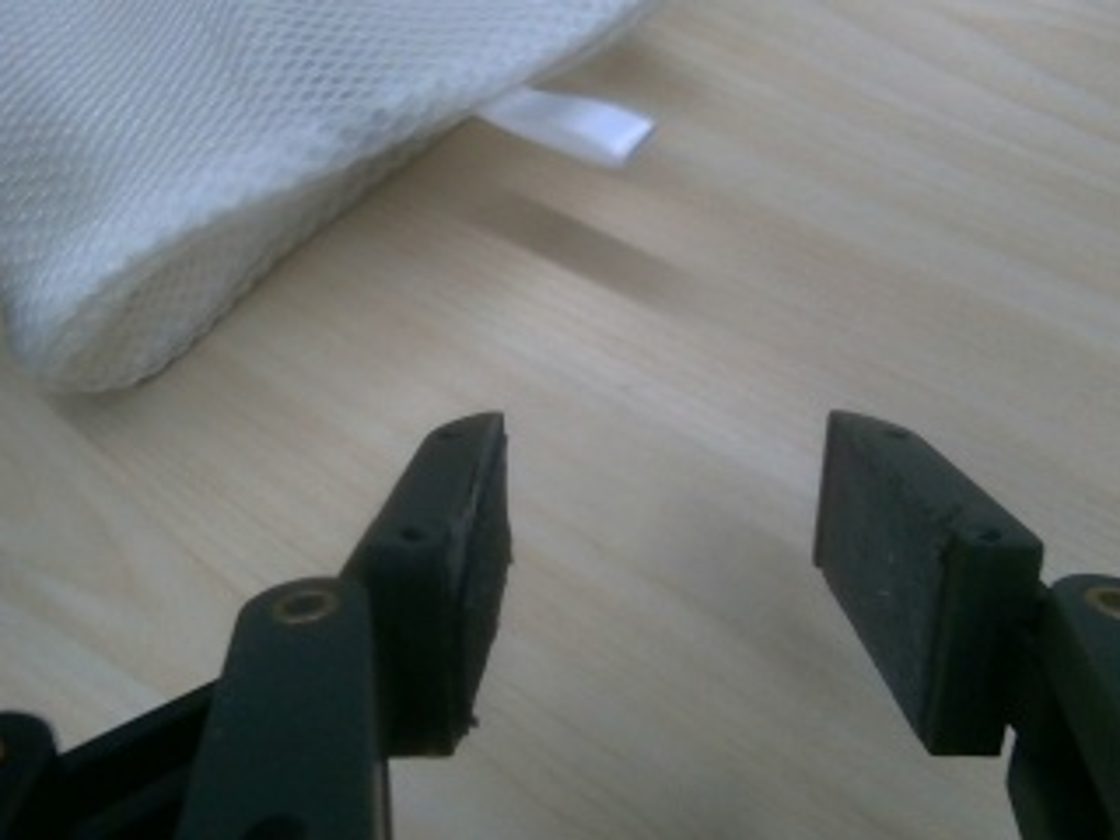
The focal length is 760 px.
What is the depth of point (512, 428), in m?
0.147
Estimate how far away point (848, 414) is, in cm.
9.5
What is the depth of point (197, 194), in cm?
16.5
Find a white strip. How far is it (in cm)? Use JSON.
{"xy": [582, 127], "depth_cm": 16.3}
